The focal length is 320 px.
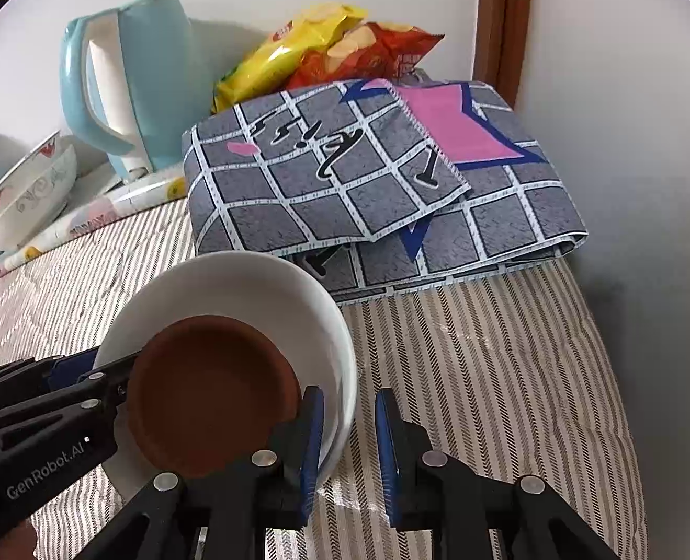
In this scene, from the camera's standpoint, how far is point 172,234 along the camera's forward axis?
0.809 feet

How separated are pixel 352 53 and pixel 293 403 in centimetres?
24.4

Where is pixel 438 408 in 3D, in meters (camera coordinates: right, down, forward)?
(0.048, 0.065, 0.151)

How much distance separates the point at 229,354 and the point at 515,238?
0.172 m

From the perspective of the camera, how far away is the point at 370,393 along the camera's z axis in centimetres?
15.9

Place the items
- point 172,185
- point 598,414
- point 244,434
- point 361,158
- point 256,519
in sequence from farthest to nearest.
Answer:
point 172,185 → point 361,158 → point 598,414 → point 244,434 → point 256,519

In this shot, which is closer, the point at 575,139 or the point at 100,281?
the point at 100,281

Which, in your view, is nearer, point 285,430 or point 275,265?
point 285,430

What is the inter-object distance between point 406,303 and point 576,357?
0.381ft

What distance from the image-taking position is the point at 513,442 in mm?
136

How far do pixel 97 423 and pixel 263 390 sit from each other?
0.068 meters

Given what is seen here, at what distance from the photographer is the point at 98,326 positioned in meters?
0.199

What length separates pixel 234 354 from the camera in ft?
0.414

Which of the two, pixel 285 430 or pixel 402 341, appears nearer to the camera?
pixel 285 430

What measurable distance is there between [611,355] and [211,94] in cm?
52.3

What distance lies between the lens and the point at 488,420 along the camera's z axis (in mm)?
144

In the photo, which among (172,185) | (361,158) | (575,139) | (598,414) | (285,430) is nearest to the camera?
(285,430)

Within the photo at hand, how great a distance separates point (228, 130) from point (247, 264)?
0.143 m

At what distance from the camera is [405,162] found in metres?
0.207

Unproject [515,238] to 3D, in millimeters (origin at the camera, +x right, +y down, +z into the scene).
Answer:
(105, -28, 179)

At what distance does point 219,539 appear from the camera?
0.043 meters

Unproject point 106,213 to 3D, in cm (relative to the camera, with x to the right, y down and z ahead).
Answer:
(-23.8, -7.5, 25.6)

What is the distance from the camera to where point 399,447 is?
0.078 m
